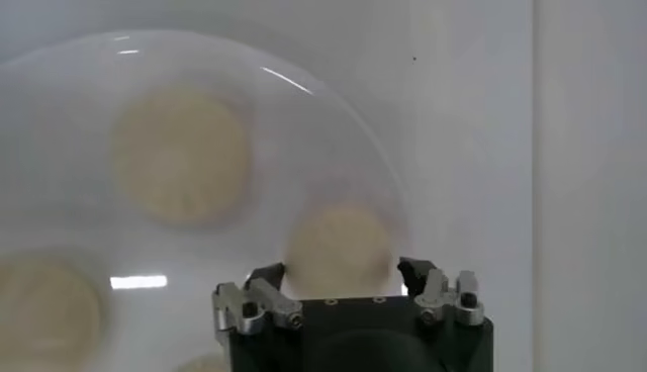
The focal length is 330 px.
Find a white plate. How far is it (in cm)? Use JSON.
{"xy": [68, 85], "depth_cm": 18.7}
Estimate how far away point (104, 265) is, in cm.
20.4
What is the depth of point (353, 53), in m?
0.282
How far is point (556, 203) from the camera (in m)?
0.366
